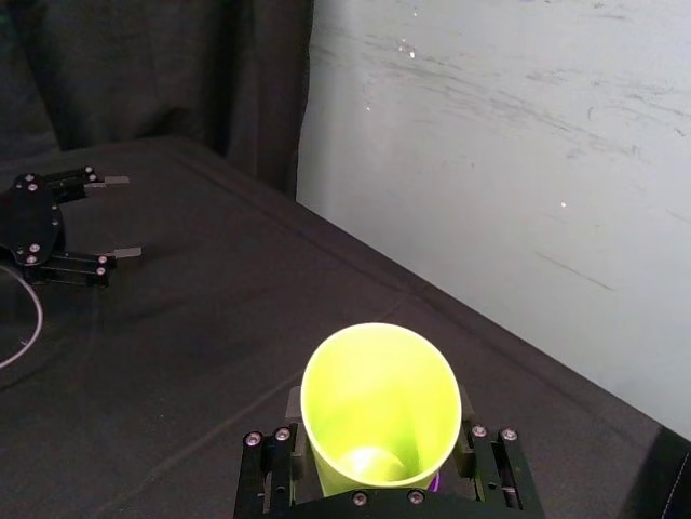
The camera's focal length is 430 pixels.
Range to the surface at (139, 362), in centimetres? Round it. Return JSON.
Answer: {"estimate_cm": 36}
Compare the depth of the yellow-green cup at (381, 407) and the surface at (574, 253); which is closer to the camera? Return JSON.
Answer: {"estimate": "yellow-green cup at (381, 407)"}
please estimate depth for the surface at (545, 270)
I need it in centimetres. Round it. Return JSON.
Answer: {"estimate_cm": 66}
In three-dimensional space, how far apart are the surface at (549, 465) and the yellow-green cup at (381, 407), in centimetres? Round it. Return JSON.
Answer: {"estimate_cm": 21}
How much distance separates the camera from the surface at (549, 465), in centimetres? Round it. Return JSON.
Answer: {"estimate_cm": 32}
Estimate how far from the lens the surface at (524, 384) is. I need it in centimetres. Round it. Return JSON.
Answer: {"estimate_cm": 38}
